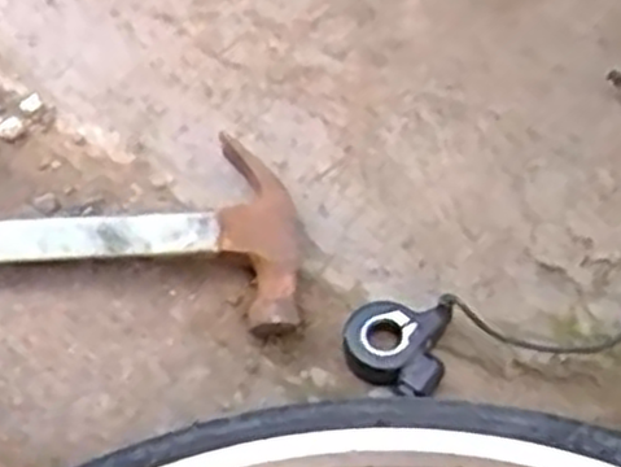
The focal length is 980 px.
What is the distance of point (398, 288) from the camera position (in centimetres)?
58.9

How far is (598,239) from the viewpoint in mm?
580

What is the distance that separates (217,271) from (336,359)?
0.097m

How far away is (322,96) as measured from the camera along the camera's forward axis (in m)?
0.639

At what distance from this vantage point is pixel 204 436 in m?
0.502

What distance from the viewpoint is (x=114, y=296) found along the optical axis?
1.987 feet

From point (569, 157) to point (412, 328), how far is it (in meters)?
0.146

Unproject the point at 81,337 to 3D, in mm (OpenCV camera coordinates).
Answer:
(-136, 62, 583)

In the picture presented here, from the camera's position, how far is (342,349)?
57.0 centimetres

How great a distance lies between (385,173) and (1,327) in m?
0.249

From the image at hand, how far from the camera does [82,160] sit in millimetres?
663

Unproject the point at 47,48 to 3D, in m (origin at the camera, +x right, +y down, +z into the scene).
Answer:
(-0.188, -0.132, 0.708)

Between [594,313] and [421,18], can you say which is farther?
[421,18]

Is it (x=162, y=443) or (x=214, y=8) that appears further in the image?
(x=214, y=8)

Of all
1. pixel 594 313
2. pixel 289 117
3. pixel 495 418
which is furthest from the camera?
pixel 289 117

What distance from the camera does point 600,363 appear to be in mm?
564

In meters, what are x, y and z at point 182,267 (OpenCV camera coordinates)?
(-0.080, 0.021, 0.613)

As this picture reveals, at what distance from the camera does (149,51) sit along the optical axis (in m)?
0.682

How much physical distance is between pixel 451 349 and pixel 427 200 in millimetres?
94

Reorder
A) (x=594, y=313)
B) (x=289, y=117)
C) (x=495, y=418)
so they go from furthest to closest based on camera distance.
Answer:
(x=289, y=117), (x=594, y=313), (x=495, y=418)

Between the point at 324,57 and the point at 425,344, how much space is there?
212 millimetres

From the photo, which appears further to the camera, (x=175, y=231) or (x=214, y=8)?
(x=214, y=8)

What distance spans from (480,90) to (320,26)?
0.388ft
